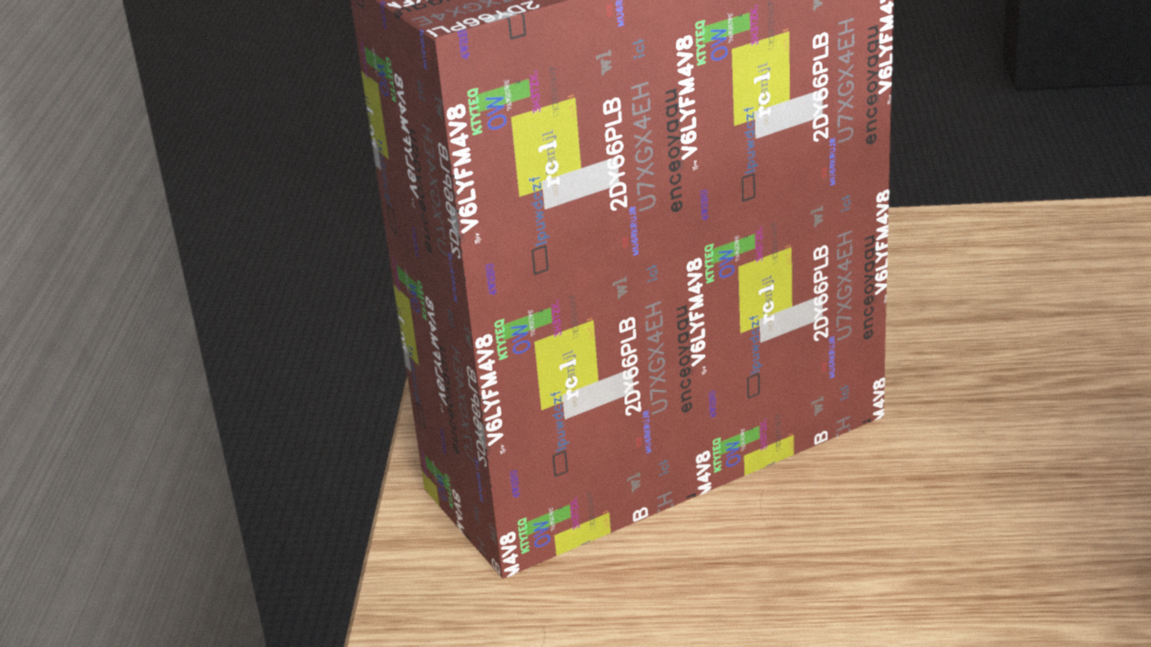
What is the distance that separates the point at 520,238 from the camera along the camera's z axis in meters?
0.563

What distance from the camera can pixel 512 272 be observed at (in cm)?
56.8

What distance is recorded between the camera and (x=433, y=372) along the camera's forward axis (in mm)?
617

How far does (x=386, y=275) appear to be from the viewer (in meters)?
2.216

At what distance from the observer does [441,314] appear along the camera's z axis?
59.1cm

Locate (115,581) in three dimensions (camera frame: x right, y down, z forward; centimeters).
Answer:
(-20.5, 11.5, 77.5)

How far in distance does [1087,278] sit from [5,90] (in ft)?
1.519

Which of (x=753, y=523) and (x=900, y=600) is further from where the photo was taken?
(x=753, y=523)

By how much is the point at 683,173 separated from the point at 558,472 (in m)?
0.115

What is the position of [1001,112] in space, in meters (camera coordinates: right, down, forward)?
(0.607, -0.300, 2.483)

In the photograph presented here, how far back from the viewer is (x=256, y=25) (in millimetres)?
2989

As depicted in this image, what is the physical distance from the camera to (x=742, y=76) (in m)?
0.581

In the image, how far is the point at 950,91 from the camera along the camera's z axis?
255.7 centimetres

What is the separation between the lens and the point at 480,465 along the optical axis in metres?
0.605

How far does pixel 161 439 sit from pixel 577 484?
30.1 cm

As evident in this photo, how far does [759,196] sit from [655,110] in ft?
0.196

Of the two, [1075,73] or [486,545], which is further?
[1075,73]

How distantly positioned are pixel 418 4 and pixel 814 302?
19.4cm

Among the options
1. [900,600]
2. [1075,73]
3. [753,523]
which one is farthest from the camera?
[1075,73]

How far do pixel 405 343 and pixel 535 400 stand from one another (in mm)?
65

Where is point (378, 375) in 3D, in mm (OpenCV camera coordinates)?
(-229, 60, 2018)

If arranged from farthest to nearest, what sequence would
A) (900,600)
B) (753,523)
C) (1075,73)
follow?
(1075,73) → (753,523) → (900,600)

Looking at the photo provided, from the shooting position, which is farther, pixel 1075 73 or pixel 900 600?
pixel 1075 73
